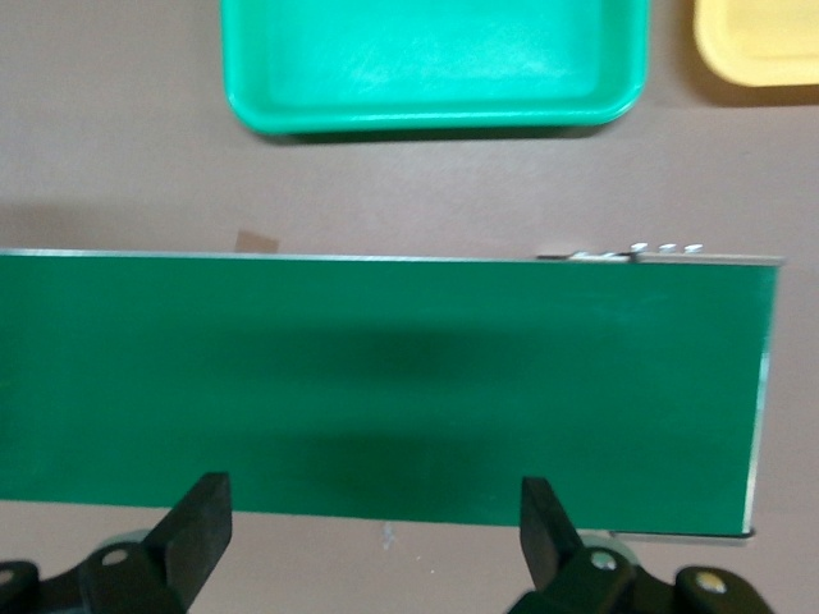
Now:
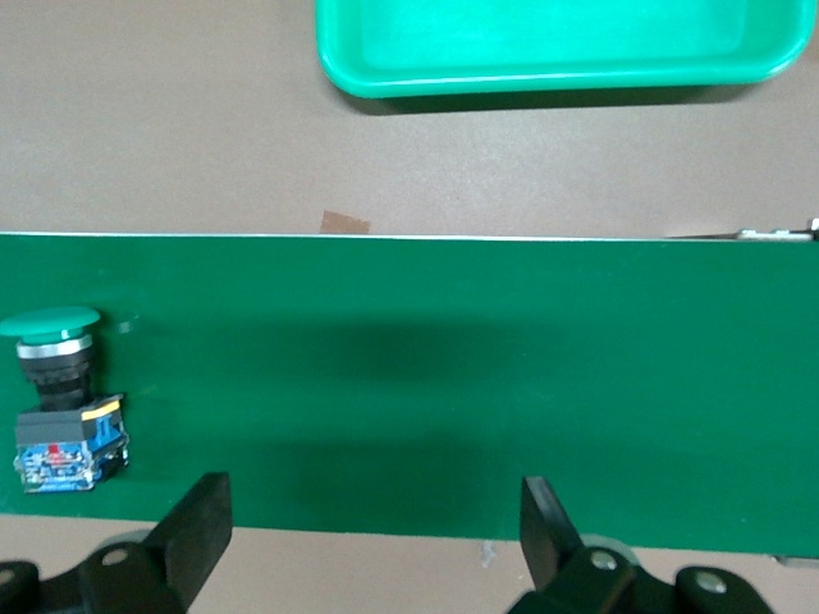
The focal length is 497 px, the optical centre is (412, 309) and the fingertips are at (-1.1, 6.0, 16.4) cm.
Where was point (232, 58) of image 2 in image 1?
[154, 94]
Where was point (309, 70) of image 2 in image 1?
[222, 107]
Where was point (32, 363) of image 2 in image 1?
out of view
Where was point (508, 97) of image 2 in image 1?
[397, 132]
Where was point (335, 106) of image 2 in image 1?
[246, 139]
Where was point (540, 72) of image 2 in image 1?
[425, 111]
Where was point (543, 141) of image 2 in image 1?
[428, 170]
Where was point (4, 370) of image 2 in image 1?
out of view
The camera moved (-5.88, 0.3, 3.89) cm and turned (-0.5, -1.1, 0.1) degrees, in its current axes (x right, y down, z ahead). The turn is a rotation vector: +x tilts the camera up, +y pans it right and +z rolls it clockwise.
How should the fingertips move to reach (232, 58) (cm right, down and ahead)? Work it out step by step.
Same point in image 1: (154, 94)
Lens distortion: small
With the camera's turn undone = (154, 94) rotated by (0.5, 1.1, -0.1) degrees = (165, 91)
Shift in x = 165 - 232 = -67 px
Pixels from centre = 165 - 412 = -247 px
Depth = (focal length × move right - pixels from centre × move ahead) / shift = (497 × (-5.88) - (-247) × 3.89) / (-67) = (-2922.36 - (-960.83)) / (-67) = -1961.53 / (-67) = 29.3 cm
Right of the camera ≈ -10.8 cm
Down from the camera ≈ -15.0 cm
Offset = (right, down, depth) - fingertips = (-10.8, -15.0, 29.3) - (-1.1, 6.0, 16.4) = (-9.7, -21.0, 12.9) cm
Between the fingers? no
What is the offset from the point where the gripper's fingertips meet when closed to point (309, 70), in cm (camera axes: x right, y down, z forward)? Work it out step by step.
Same point in image 1: (222, 107)
Lens distortion: small
With the camera's turn undone = (222, 107) rotated by (0.5, 1.1, -0.1) degrees = (232, 104)
Shift in x = 232 - 309 = -77 px
Pixels from centre = 232 - 412 = -180 px
Depth = (focal length × move right - pixels from centre × move ahead) / shift = (497 × (-5.88) - (-180) × 3.89) / (-77) = (-2922.36 - (-700.2)) / (-77) = -2222.16 / (-77) = 28.9 cm
Right of the camera = (x - centre x) × depth / focal length = (309 - 412) × 28.9 / 497 = -6.0 cm
Down from the camera = (y - centre y) × depth / focal length = (70 - 309) × 28.9 / 497 = -13.9 cm
Offset = (right, down, depth) - fingertips = (-6.0, -13.9, 28.9) - (-1.1, 6.0, 16.4) = (-4.9, -19.9, 12.5) cm
Between the fingers? no
